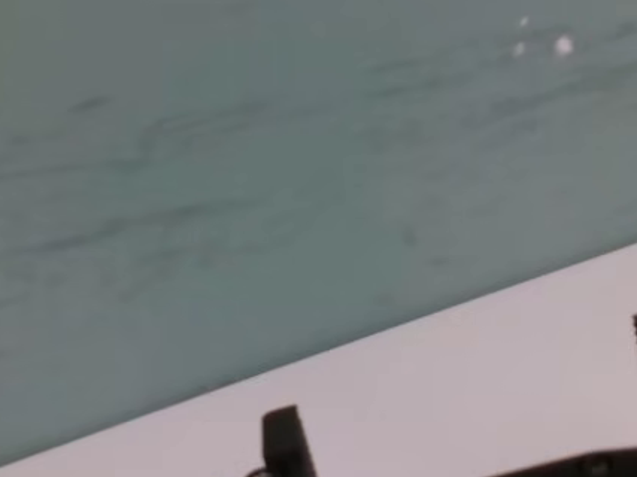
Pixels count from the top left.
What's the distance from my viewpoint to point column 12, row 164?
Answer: 417 mm
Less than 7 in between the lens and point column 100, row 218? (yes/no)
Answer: no
